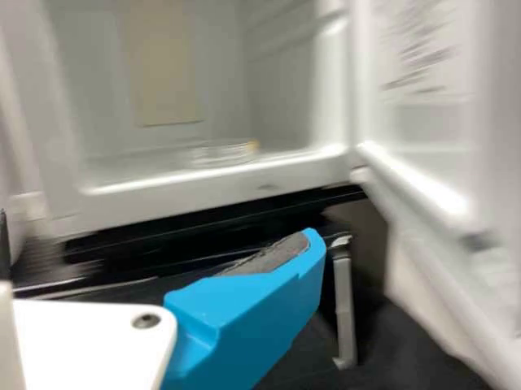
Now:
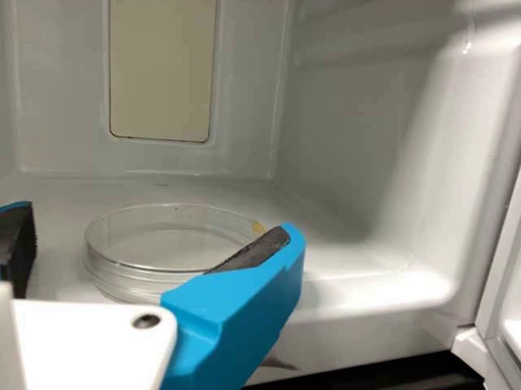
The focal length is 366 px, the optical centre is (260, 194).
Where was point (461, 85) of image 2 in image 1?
[329, 52]
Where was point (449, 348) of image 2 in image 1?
[348, 179]
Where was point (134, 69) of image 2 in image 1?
[149, 82]
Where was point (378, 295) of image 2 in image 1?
[308, 156]
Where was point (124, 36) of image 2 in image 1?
[141, 63]
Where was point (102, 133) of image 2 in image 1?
[134, 127]
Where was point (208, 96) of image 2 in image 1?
[198, 93]
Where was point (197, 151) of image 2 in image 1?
[196, 131]
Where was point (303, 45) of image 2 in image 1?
[253, 51]
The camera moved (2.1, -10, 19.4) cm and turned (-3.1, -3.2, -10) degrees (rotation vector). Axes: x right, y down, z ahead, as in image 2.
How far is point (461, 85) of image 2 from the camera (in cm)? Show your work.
In image 1: (329, 52)
Lens distortion: small
Corrected for the turn = (329, 52) rotated by (3.1, 3.2, 10) degrees = (378, 43)
Parallax in x = 378 - 461 = -83 px
Pixels from centre = 378 - 260 = 118 px
Depth = (focal length * move right - pixels from centre * move ahead) / parallax = (366 * 2.1 - 118 * 19.4) / (-83) = (768.6 - 2289.2) / (-83) = -1520.6 / (-83) = 18.3 cm
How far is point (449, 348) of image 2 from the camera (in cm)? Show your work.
In image 1: (348, 179)
Lens distortion: small
Corrected for the turn = (348, 179) rotated by (3.1, 3.2, 10) degrees = (373, 176)
Parallax in y = 176 - 348 = -172 px
Pixels from centre = 176 - 194 = -18 px
Depth = (focal length * move down - pixels from centre * move ahead) / parallax = (366 * (-10) - (-18) * 19.4) / (-172) = (-3660 - (-349.2)) / (-172) = -3310.8 / (-172) = 19.2 cm
